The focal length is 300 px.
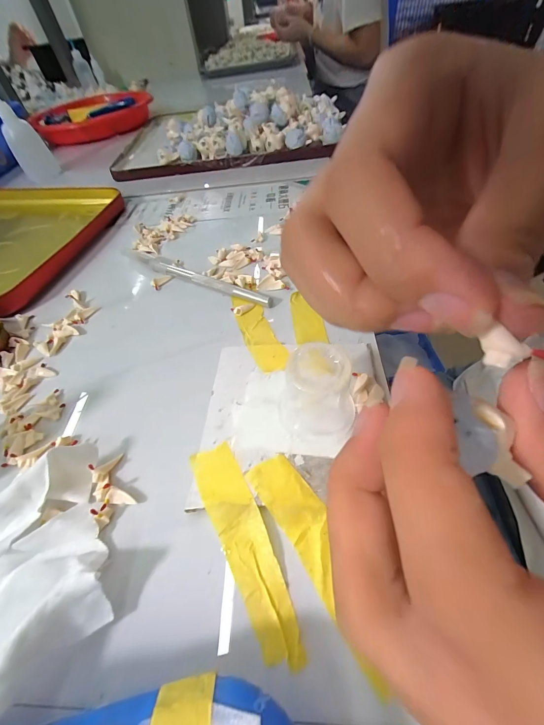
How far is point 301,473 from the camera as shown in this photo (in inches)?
5.32

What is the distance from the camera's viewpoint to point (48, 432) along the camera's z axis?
0.542 ft

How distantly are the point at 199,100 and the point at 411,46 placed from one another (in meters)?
1.000

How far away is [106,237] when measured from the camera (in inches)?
11.66

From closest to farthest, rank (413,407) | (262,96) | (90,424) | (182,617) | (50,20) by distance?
(413,407), (182,617), (90,424), (262,96), (50,20)

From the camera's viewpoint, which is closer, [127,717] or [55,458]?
[127,717]

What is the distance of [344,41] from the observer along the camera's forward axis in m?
0.931

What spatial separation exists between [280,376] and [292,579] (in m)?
0.091

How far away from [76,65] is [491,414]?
116.4 cm

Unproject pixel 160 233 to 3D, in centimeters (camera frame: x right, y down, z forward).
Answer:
(-10.7, -12.4, 29.0)

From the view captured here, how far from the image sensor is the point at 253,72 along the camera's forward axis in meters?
0.760

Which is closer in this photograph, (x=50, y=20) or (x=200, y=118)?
(x=200, y=118)

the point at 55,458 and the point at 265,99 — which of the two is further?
the point at 265,99

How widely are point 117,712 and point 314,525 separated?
0.254 ft

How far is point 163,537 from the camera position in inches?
5.06

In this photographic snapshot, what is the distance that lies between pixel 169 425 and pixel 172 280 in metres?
0.130

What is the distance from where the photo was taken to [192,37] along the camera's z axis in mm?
815

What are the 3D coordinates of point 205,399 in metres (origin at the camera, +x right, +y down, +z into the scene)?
(-0.037, 0.021, 0.169)

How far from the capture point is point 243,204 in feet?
1.031

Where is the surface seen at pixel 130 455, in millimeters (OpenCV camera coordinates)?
(-72, 47, 154)

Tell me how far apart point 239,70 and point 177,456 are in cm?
99.7

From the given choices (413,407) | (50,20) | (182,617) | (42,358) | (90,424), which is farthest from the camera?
(50,20)

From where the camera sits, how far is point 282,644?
4.05 inches
